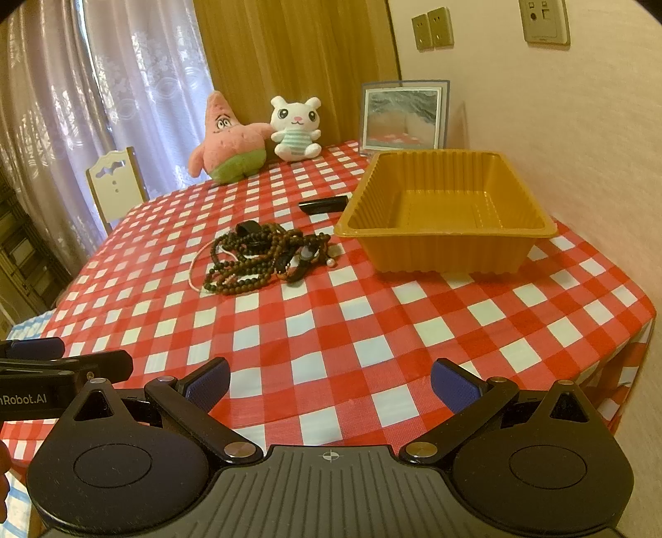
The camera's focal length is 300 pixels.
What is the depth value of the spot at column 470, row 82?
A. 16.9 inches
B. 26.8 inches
A. 16.9 inches
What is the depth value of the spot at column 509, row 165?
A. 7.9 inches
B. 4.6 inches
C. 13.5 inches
C. 13.5 inches
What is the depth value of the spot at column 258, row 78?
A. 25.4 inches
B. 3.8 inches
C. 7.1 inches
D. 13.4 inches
A. 25.4 inches
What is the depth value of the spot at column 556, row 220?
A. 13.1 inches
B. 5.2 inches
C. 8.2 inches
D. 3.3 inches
A. 13.1 inches
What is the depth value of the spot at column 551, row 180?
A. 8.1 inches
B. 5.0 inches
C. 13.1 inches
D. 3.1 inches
C. 13.1 inches
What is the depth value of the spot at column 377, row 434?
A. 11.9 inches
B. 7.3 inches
B. 7.3 inches
